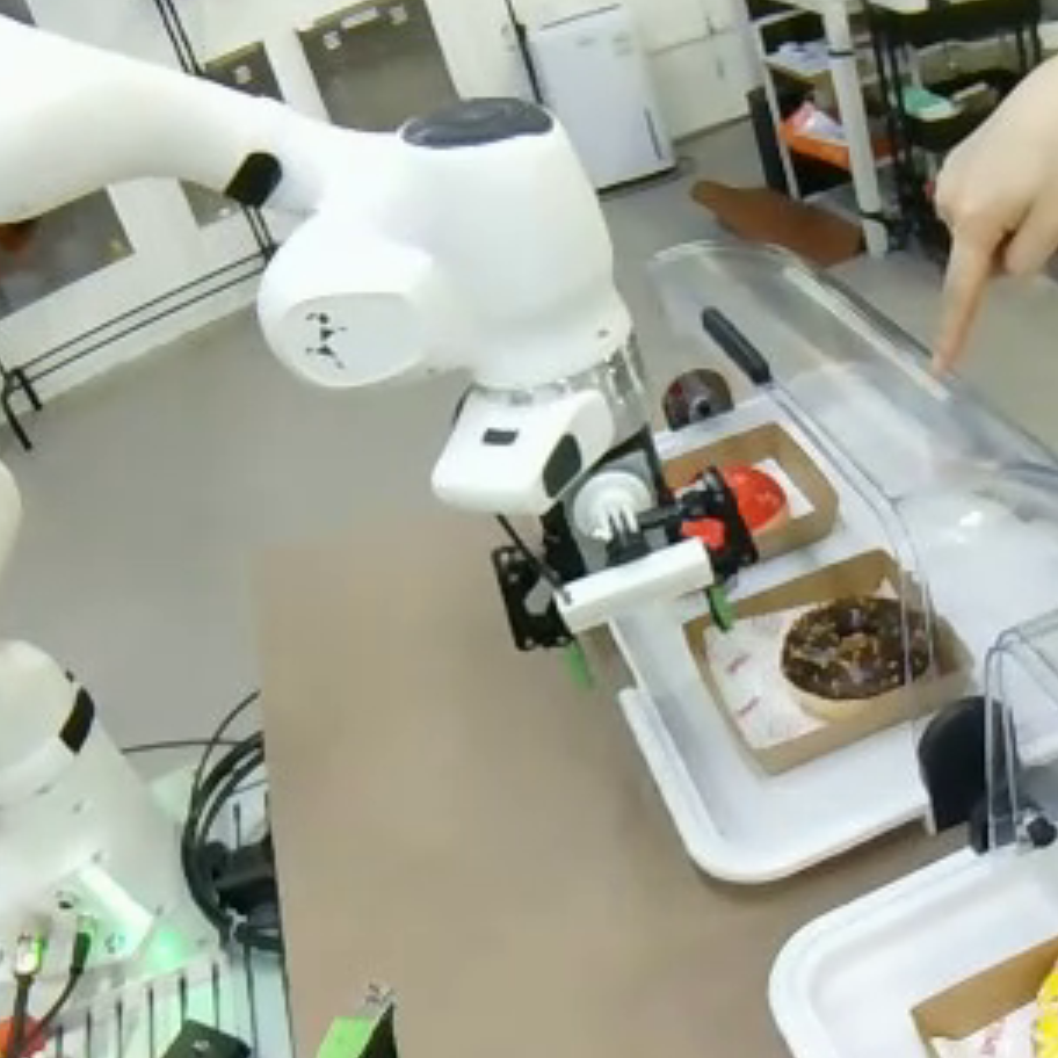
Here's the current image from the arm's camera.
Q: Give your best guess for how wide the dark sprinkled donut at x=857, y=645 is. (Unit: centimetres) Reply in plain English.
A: The physical width of the dark sprinkled donut at x=857, y=645 comes out to 8.8 cm.
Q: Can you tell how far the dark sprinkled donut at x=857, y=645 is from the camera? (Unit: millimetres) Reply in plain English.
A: From the viewpoint of this photo, the dark sprinkled donut at x=857, y=645 is 763 mm away.
